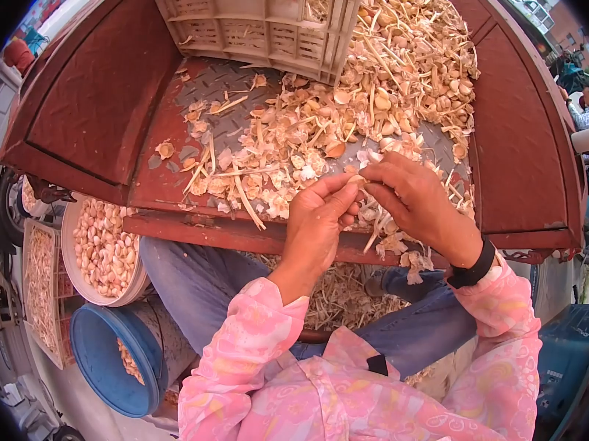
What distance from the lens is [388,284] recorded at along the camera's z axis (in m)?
0.572

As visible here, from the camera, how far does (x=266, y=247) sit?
30.6cm

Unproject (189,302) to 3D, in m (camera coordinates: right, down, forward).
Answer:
(-0.171, 0.132, 0.320)

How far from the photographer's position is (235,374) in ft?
0.676

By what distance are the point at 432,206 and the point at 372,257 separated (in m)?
0.154

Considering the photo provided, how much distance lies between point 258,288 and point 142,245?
0.249 m

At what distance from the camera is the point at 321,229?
216 mm

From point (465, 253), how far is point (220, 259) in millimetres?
400

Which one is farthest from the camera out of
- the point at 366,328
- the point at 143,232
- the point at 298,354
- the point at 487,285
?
the point at 366,328

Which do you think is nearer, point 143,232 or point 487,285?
point 487,285

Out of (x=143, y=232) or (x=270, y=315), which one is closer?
(x=270, y=315)

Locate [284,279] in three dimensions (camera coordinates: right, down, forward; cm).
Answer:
(-1.0, 5.7, 21.6)

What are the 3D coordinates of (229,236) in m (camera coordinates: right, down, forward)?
(-0.088, 0.021, 0.297)

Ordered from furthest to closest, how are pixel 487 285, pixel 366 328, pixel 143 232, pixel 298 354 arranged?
pixel 366 328
pixel 298 354
pixel 143 232
pixel 487 285

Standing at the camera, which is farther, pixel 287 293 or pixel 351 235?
pixel 351 235

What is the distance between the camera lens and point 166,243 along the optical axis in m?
0.322

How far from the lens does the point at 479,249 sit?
18.3cm

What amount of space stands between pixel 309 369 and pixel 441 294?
26.0 cm

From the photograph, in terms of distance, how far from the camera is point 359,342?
13.80 inches

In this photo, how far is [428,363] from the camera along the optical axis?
28.4 centimetres

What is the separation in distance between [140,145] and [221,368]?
336mm

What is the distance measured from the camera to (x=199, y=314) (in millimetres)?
327

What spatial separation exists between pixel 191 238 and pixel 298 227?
0.529ft
